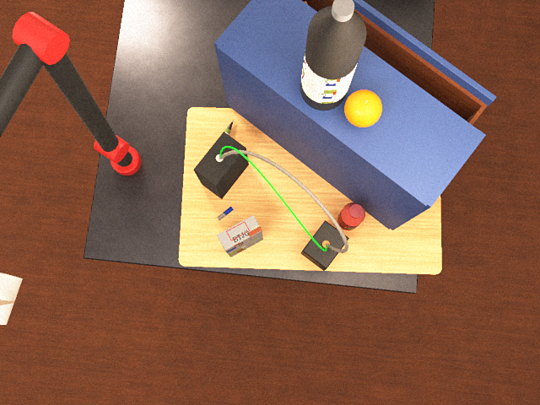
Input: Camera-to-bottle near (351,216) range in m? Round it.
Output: 1.3
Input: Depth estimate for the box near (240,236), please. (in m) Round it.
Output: 1.2
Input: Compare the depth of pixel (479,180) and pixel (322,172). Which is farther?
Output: pixel (479,180)
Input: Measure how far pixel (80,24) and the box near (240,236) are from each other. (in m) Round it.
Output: 1.6
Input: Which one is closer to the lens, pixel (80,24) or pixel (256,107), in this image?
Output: pixel (256,107)
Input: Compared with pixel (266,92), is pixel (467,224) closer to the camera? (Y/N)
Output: N
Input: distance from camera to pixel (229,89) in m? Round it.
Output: 1.3
